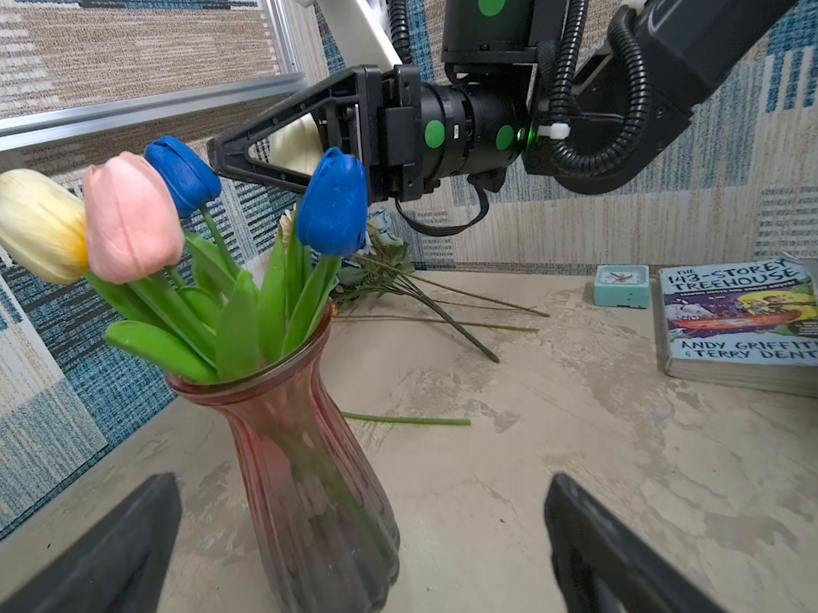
If paint floods the photo upward from the bottom, does the pink vase stay clear of it longer than the blue rose located at (191, 180)?
no
A cursor meant for the blue rose located at (191, 180) was placed on the pink vase by mistake. Which direction, as seen in this photo, corrects it: left or right?
left
Which way should the blue rose located at (191, 180) slide to get closer to the centre of the photo, left or right?
right
